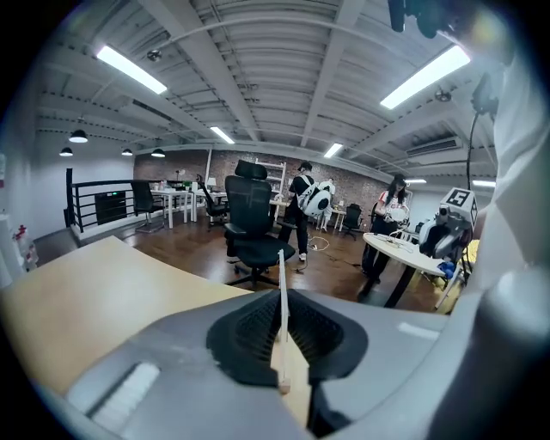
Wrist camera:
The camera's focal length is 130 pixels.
Prompt: What's the depth to the point at column 276, row 168? Tell me briefly.
Response: 401 centimeters.

Prompt: How distant is the point at column 360, row 168 from the point at column 177, row 224? Answer in a sentence.
Response: I'd say 555 centimeters.

Prompt: What's the extra depth of the point at column 177, row 224 beyond the point at column 174, row 297? Answer in a sentence.
Response: The point at column 177, row 224 sits 219 centimeters further back.

Prompt: How far away does the point at column 375, row 192 sit from the point where this was shot? Tell me briefly.
Response: Somewhere near 397 centimeters.

Prompt: Now determine: the point at column 360, row 168 or the point at column 260, row 257, which is farther from the camera? Answer in a sentence.
Response: The point at column 360, row 168 is deeper.

Prompt: Give the depth of the point at column 201, row 166 relative to the camera. Tell me briefly.
Response: Around 385 centimeters.

Prompt: Let me check the distance from the point at column 260, row 257 to the point at column 375, row 192. Answer in a sentence.
Response: The distance is about 494 centimeters.

Prompt: Between the point at column 174, row 297 and the point at column 201, row 166, how far is it? Tell me briefly.
Response: Straight line: 483 centimeters.

